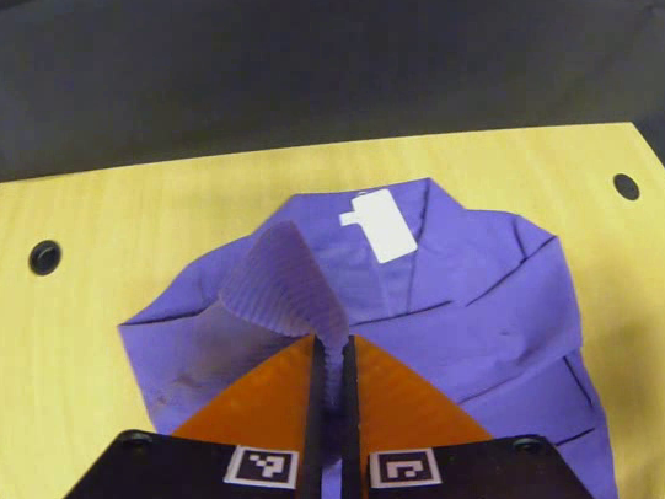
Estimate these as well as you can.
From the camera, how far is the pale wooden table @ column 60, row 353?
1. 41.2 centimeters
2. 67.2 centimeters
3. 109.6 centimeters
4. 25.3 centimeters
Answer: 1
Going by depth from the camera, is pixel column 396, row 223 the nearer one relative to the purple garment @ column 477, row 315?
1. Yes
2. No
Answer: 2
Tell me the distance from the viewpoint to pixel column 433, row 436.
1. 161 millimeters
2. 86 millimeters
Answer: 2
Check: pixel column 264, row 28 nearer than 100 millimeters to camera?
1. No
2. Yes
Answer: 1
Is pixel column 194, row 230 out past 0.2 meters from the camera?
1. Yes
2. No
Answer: 1
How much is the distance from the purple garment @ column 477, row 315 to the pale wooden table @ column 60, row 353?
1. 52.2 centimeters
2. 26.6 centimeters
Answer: 1
